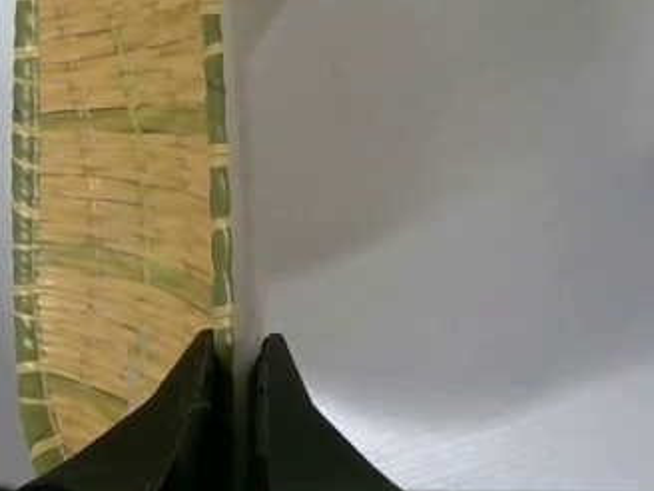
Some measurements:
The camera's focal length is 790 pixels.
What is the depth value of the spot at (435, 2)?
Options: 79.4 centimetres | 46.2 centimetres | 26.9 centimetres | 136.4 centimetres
26.9 centimetres
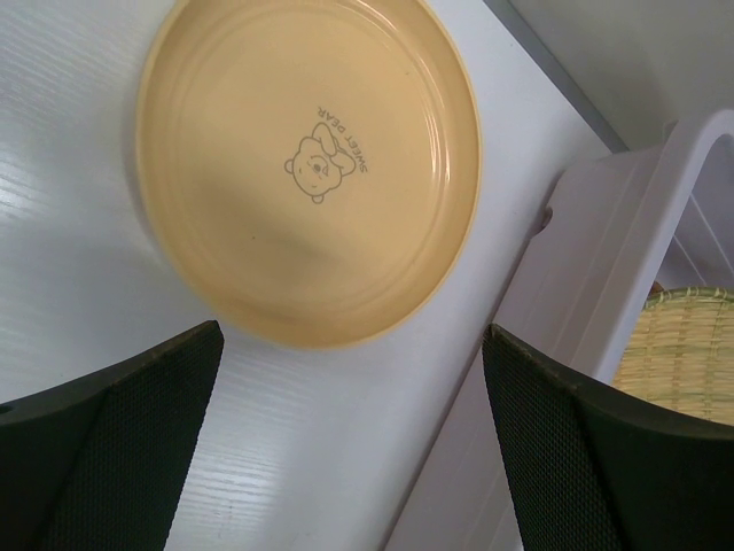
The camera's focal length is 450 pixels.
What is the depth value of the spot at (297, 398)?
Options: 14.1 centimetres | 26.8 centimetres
26.8 centimetres
